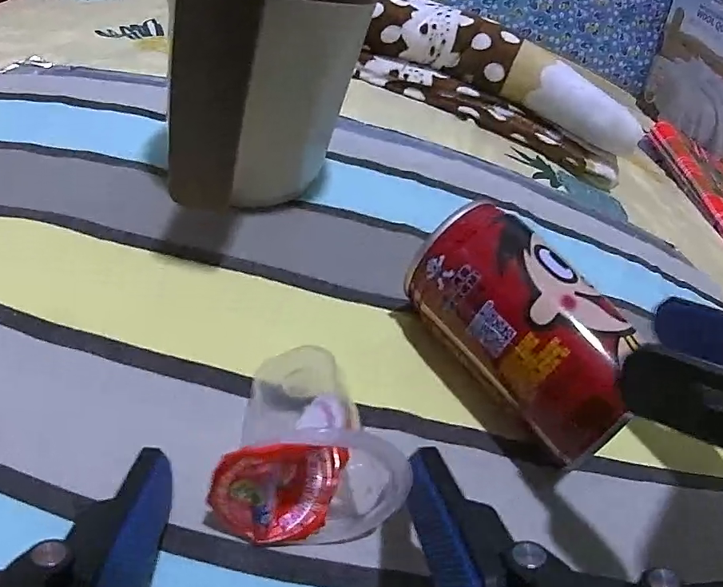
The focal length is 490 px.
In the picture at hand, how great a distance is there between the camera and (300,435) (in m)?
0.106

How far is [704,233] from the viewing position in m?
0.629

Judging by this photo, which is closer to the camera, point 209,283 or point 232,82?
point 232,82

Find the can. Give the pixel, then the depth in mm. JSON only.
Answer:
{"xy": [518, 324], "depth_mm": 141}

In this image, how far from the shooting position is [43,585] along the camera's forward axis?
5.4cm

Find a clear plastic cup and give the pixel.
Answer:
(294, 392)

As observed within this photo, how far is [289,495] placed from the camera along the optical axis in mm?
109

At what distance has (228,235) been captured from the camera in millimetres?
188

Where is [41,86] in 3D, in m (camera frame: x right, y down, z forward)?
(-0.194, -0.137, 0.242)

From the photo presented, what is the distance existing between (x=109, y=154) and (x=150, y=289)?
0.312 feet

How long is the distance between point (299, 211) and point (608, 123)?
508 mm

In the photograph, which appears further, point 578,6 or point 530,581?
point 578,6

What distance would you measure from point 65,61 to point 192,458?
1.634 feet

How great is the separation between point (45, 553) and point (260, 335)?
0.102 metres

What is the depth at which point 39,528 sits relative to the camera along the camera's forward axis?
0.091 m

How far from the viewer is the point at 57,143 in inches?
8.01

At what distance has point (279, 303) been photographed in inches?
6.67

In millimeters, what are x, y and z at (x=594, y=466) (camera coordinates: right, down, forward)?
(89, 61, 160)

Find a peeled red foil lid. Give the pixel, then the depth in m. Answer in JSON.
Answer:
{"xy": [278, 492], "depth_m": 0.109}

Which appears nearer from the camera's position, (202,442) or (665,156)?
(202,442)

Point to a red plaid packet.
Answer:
(709, 188)
